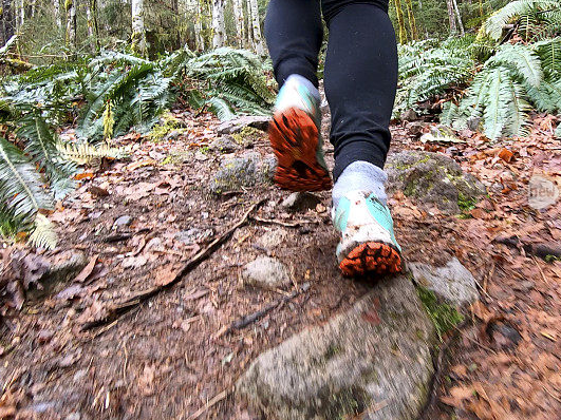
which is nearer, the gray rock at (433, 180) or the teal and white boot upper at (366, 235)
the teal and white boot upper
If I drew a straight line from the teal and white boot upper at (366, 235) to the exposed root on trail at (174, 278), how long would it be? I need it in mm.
376 mm
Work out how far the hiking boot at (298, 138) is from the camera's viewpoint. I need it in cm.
85.5 cm
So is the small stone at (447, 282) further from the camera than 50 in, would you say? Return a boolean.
false
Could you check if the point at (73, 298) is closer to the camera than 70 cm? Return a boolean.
false
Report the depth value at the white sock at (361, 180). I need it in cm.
84.0 cm
